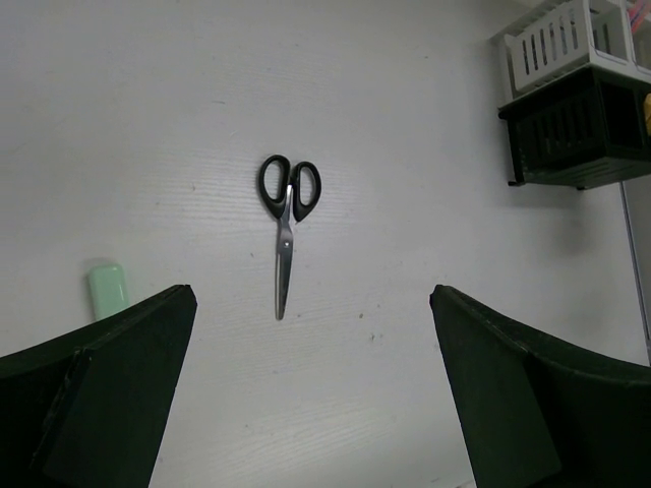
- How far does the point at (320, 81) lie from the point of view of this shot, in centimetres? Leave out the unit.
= 42.9
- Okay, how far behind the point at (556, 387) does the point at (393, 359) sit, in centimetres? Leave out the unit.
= 35.6
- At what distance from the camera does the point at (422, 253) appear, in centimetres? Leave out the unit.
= 46.5
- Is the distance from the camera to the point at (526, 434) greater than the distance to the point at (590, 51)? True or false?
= False
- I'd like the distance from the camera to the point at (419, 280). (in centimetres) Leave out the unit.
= 45.8
